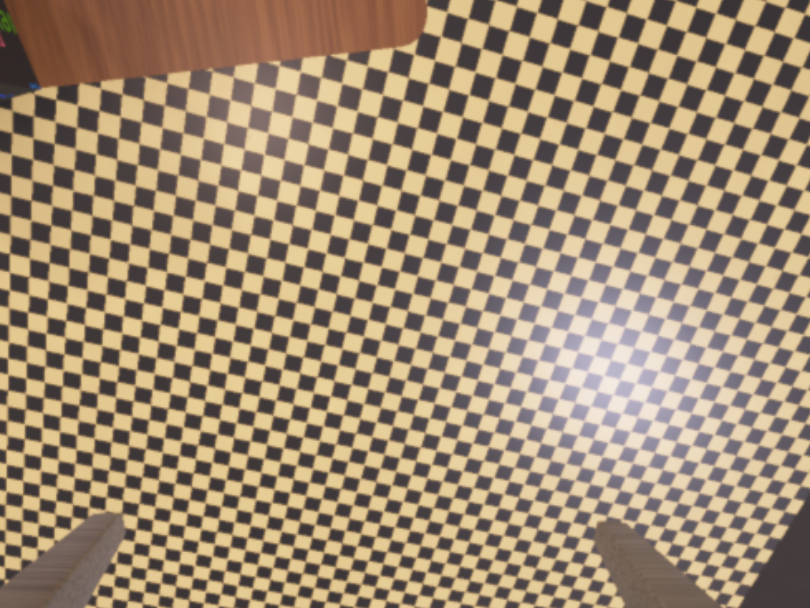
From the tips of the fingers, how far is it to the spot at [146, 28]?
The spot at [146, 28] lies roughly 9.3 in from the fingertips.

Left or right of the gripper: the spot at [227, 280]?
From the hand's current position, the spot at [227, 280] is to the left.

Quick check: fingertips to the spot at [227, 280], along the approach axis, how far?
The along-axis distance from the fingertips to the spot at [227, 280] works out to 7.1 in.

